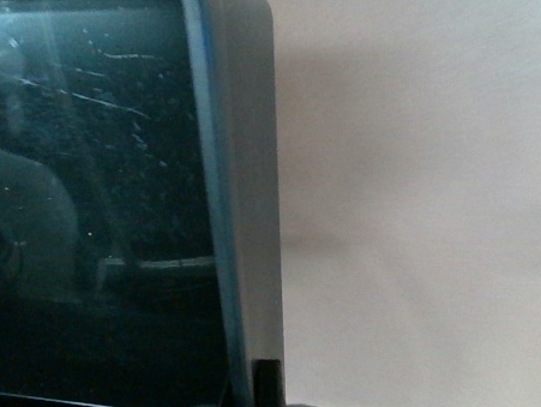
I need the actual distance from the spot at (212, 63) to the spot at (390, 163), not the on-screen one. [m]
~0.170 metres.
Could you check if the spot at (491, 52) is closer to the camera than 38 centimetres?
Yes.
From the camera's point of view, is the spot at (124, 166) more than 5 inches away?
Yes.
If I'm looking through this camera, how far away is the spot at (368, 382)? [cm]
~29.5 centimetres.
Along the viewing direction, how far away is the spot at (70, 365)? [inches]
~10.7 inches.
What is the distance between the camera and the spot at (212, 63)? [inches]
~3.5 inches.
